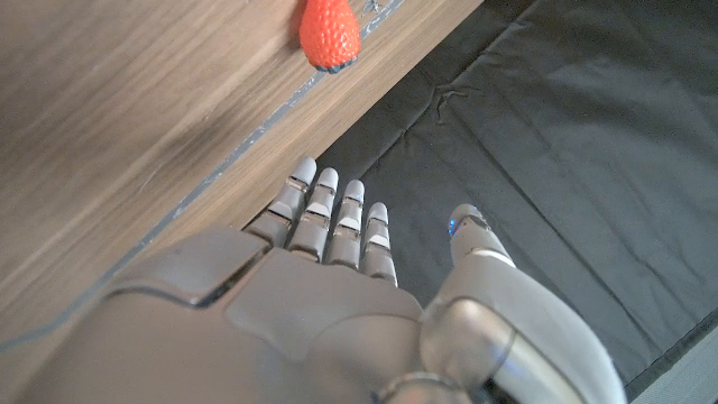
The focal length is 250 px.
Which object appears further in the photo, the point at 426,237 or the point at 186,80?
the point at 426,237

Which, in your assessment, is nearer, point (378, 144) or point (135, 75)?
point (135, 75)

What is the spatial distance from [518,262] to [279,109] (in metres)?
0.561

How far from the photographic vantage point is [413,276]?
542 mm

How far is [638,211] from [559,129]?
244 mm

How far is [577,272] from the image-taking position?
0.555 m

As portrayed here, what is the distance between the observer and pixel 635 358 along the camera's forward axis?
1.854 feet

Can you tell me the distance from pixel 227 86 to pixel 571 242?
2.257ft

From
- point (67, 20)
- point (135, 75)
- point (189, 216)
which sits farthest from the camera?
point (189, 216)

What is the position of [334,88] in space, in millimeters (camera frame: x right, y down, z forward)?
(-34, -135, 296)

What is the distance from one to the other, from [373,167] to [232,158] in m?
0.330

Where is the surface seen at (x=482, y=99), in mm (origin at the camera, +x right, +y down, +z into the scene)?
(260, -224, 543)

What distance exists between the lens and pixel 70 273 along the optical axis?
0.194 meters

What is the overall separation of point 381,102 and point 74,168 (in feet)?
1.619

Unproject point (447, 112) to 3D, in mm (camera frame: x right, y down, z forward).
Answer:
(182, -197, 542)

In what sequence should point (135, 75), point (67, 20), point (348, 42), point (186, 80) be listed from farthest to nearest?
1. point (348, 42)
2. point (186, 80)
3. point (135, 75)
4. point (67, 20)

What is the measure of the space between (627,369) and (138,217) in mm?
925

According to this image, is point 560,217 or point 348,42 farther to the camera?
point 560,217

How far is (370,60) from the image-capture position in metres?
0.310

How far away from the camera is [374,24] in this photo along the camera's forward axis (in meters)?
0.244

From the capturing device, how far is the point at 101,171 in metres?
0.142

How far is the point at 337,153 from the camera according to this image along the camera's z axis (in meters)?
0.534

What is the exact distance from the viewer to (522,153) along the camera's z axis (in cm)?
54.4
